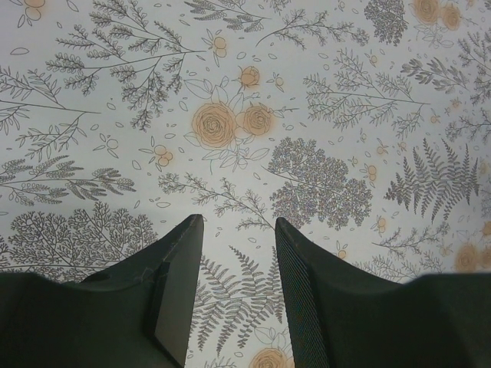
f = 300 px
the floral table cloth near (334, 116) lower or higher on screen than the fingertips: Higher.
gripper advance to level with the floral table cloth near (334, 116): 7 inches.
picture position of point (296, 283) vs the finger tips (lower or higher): Lower.
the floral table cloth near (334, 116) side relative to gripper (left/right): Right.
